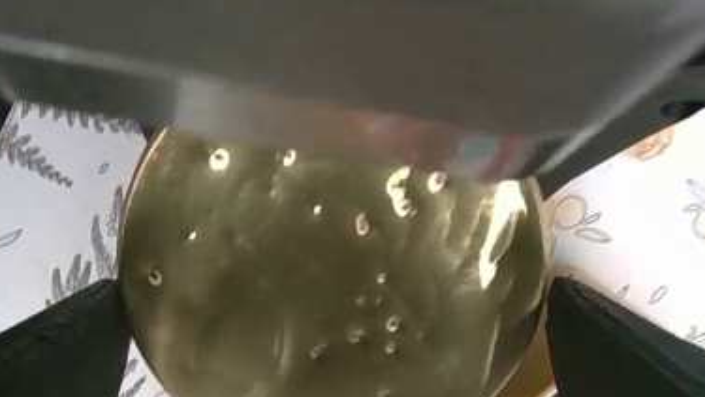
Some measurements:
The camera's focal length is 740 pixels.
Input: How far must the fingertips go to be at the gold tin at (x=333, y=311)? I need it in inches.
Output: 0.4 in.
